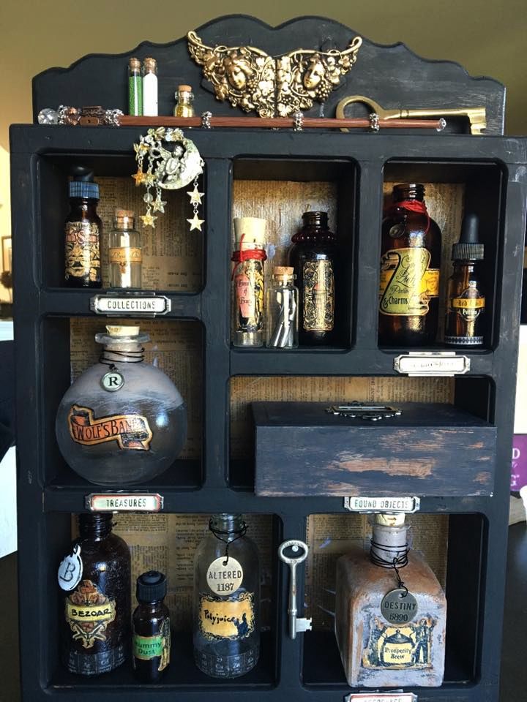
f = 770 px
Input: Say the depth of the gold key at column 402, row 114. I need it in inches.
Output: ~20.5 in.
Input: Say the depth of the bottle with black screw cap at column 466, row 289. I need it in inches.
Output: ~19.9 in.
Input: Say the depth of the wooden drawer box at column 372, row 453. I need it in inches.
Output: ~19.1 in.
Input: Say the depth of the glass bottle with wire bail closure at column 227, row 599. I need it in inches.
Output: ~20.2 in.
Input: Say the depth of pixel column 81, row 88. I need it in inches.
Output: ~20.4 in.
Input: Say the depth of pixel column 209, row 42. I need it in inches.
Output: ~20.3 in.
